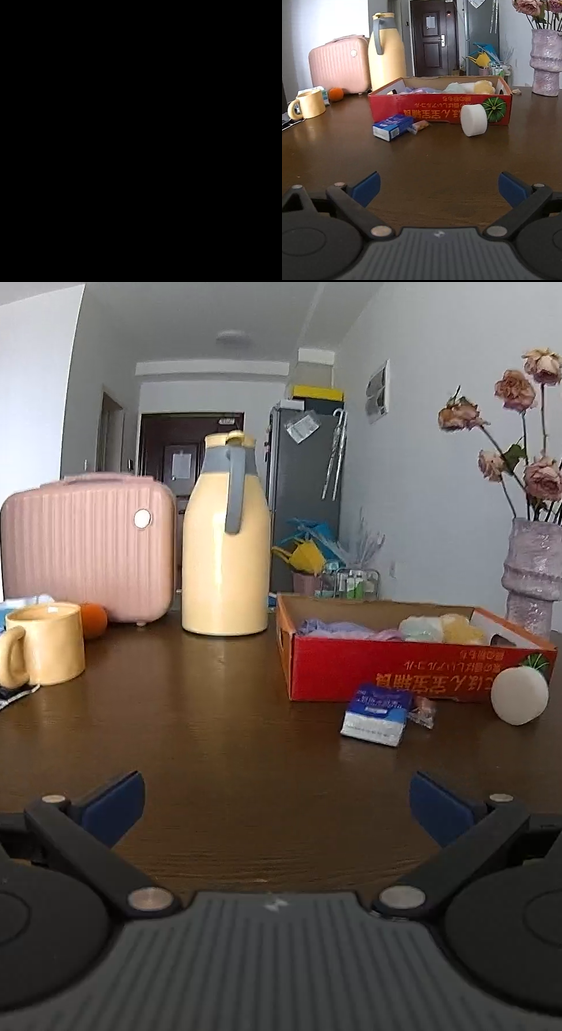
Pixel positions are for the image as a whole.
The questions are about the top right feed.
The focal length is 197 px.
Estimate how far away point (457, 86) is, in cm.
52.1
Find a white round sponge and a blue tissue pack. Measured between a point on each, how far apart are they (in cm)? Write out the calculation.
White round sponge: pixel (474, 121), depth ≈ 34.2 cm
Blue tissue pack: pixel (392, 126), depth ≈ 37.2 cm
Difference across the image ≈ 15.1 cm
Depth difference = 37.2 - 34.2 = 3.0 cm
Distance = √(difference across the image² + depth difference²) = √(15.1² + 3.0²) = 15.4 cm
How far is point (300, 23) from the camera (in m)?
2.54
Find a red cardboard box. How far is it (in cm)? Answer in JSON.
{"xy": [439, 108], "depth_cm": 41.4}
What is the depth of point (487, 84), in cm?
54.1
